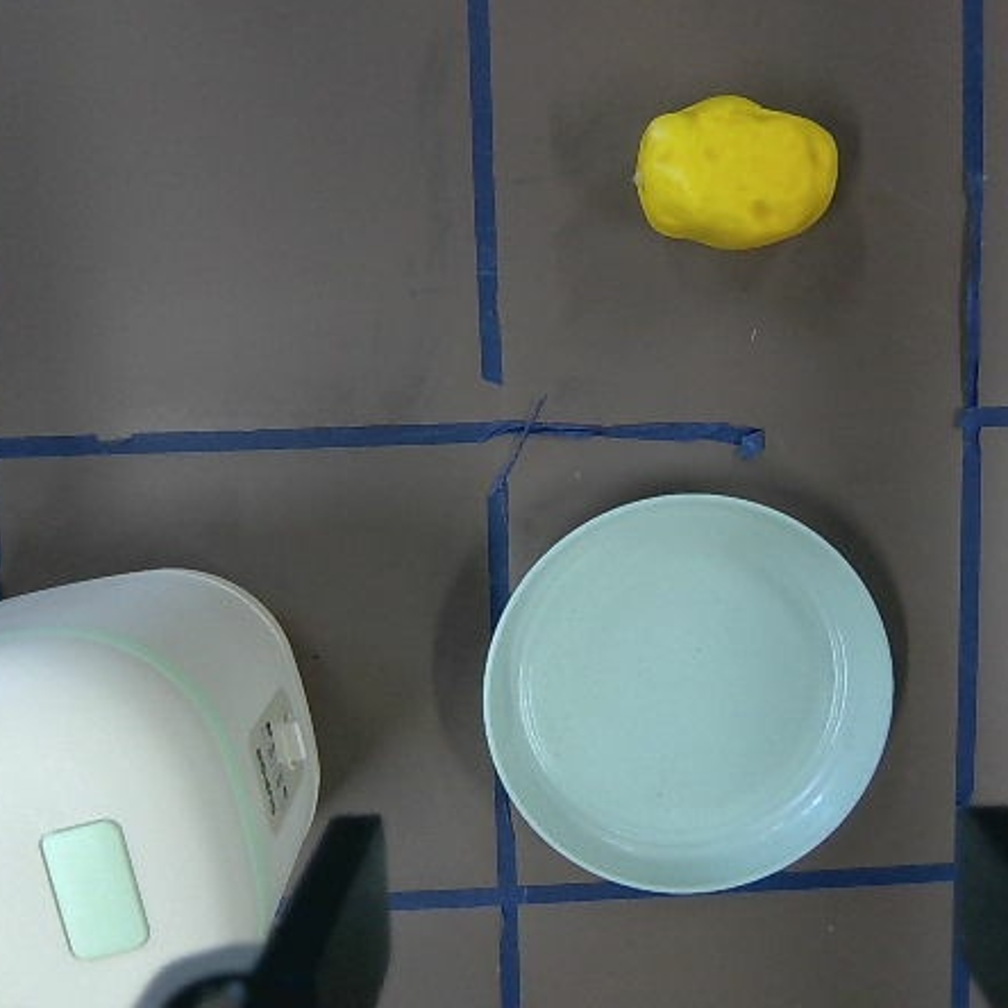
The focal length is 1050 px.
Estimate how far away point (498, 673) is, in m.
0.503
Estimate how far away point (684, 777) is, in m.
0.527
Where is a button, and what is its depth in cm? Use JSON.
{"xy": [96, 886], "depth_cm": 33.9}
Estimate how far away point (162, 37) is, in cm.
48.4
